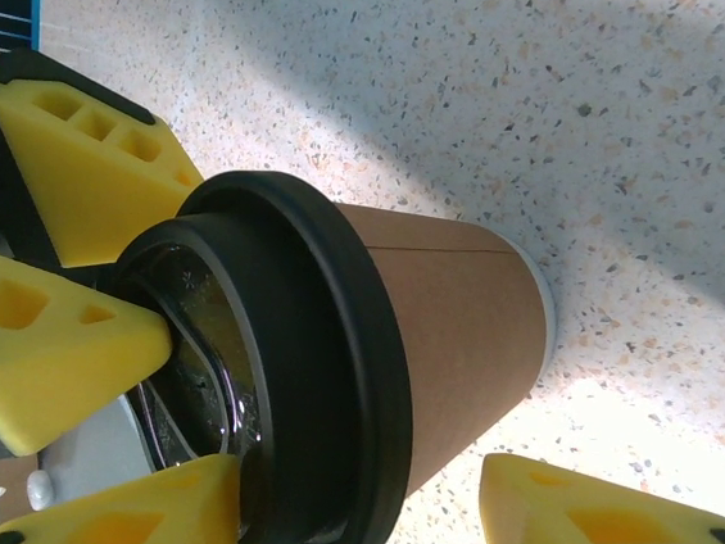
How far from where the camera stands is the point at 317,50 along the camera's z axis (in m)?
0.218

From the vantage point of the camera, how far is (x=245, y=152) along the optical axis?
264 millimetres

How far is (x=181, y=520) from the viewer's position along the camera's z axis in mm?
64

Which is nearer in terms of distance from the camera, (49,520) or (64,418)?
(49,520)

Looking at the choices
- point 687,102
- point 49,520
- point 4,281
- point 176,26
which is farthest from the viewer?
point 176,26

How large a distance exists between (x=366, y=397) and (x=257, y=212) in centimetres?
4.1

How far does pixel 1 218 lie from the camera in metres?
0.146

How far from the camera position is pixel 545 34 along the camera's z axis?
0.148 m

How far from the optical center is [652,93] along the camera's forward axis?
13.0 cm

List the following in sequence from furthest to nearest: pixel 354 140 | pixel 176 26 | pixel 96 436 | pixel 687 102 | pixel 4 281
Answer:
pixel 96 436
pixel 176 26
pixel 354 140
pixel 687 102
pixel 4 281

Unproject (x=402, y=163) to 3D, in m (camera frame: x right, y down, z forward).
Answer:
(0.015, -0.040, 0.190)

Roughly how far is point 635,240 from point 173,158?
128 millimetres

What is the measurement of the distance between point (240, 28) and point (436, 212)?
155 mm

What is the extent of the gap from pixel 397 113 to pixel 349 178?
0.035m

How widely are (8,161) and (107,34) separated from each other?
31.2cm

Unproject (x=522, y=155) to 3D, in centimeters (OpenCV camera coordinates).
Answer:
(4.9, -3.6, 15.6)

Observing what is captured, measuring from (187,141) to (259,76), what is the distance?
0.083m

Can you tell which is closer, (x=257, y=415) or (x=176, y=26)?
(x=257, y=415)

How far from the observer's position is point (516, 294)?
0.436ft

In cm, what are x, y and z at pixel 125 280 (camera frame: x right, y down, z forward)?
(-5.3, 0.2, 11.0)

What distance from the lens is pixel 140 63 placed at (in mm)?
346

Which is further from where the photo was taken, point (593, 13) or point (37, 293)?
point (593, 13)

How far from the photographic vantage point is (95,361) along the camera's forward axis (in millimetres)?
98
